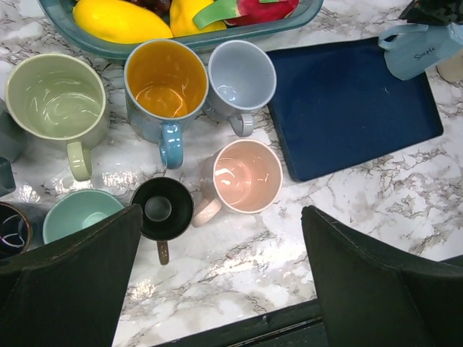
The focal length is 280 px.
> What is the position of the dark cup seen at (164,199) relative to the gripper's fingertip point, as x, y, z in inches with camera axes x right, y up, z forward?
(-3.3, -0.4, 8.8)
> Relative to the gripper's fingertips, what are the x, y and z of the mug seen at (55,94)? Camera axes x right, y up, z forward; units inches.
(-8.2, 4.7, 7.4)
> Estimate the offset from the camera to the handle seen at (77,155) in inches, expressed along x right, y up, z forward.
(-6.2, 0.9, 11.2)
